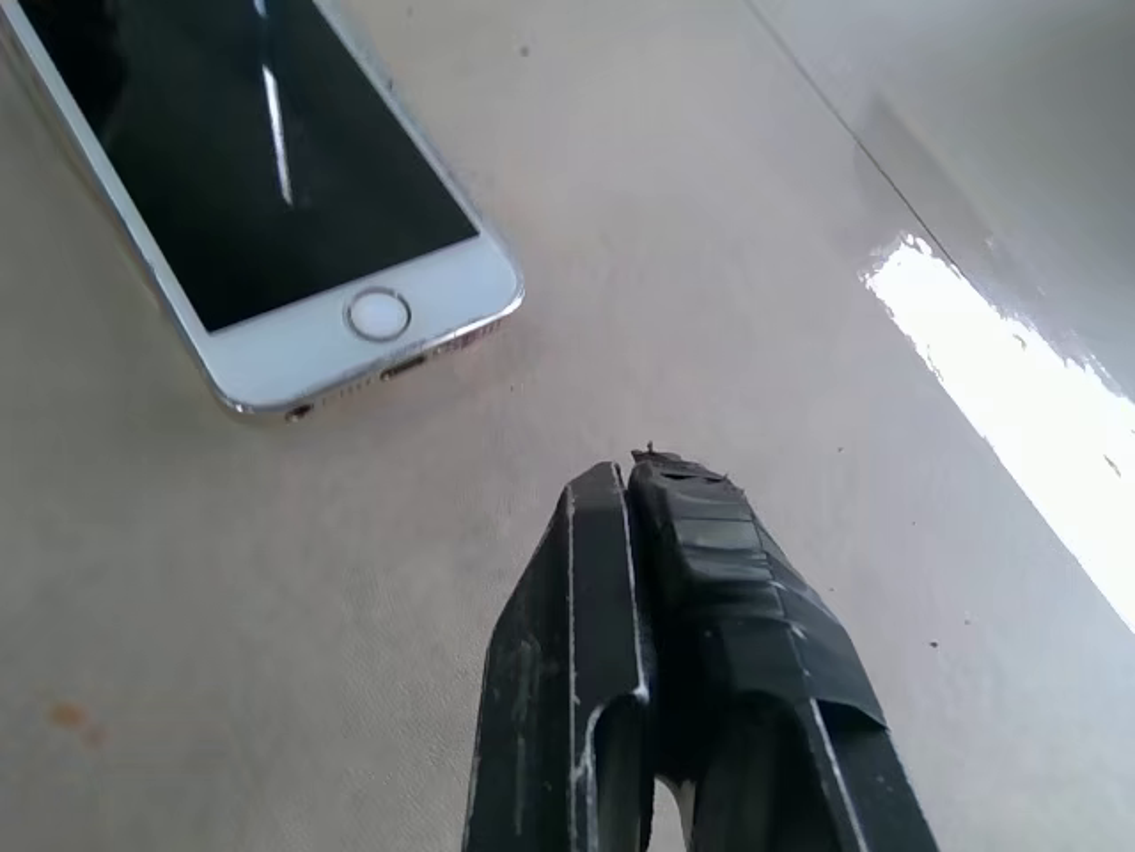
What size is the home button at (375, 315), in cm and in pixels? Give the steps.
True size ~ 1.1 cm
Opposite edges: (346, 315), (410, 315)
Apparent size = 410 - 346 = 64 px
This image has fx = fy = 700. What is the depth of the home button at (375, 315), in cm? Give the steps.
Distance from the camera = focal length * true size / apparent size = 700 * 1.1 / 64 = 12.0 cm
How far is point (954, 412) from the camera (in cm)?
17.3
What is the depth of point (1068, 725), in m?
0.150
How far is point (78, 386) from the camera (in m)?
0.116
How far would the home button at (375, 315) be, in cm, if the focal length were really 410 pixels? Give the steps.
Distance from the camera = focal length * true size / apparent size = 410 * 1.1 / 64 = 7.0 cm
